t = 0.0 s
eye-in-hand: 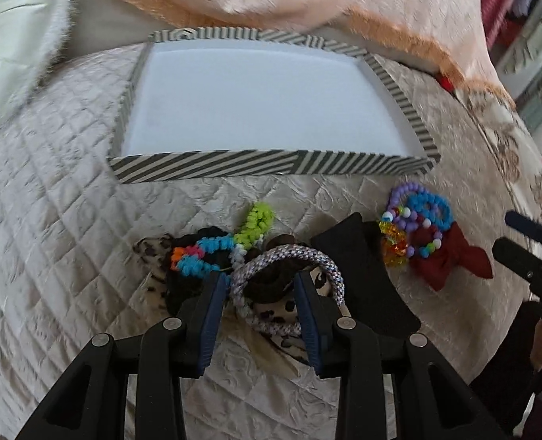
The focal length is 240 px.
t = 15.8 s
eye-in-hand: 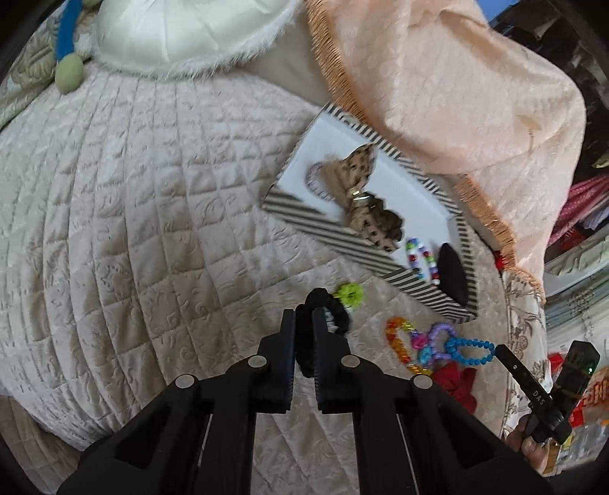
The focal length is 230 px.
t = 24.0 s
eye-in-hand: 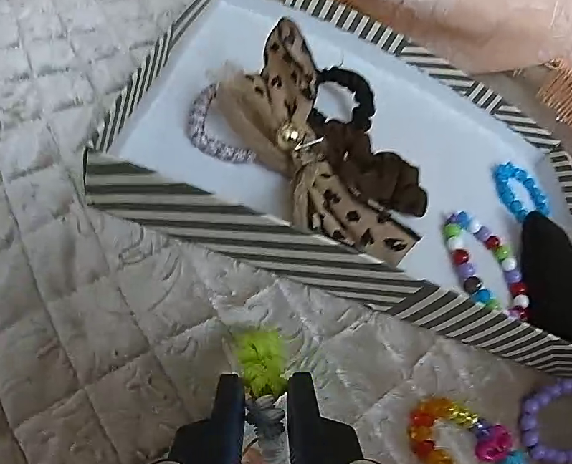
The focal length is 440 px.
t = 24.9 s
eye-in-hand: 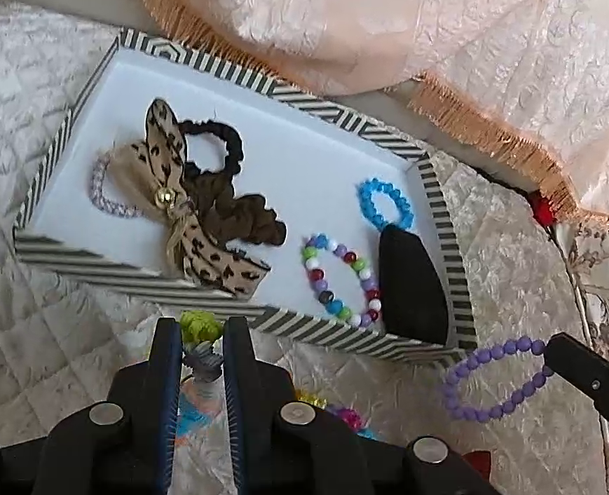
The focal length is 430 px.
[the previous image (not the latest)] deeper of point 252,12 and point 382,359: Point 252,12.
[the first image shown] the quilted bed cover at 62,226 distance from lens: 151 mm.
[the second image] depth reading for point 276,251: 202 mm.
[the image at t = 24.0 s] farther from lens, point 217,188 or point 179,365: Point 217,188.
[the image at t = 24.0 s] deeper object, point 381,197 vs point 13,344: Point 381,197.
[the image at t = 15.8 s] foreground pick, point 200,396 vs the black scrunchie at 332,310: Point 200,396.
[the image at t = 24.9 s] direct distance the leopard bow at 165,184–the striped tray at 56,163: 72 mm.
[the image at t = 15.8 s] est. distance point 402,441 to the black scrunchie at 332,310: 104 mm.
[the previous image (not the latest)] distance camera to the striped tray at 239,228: 171 mm.
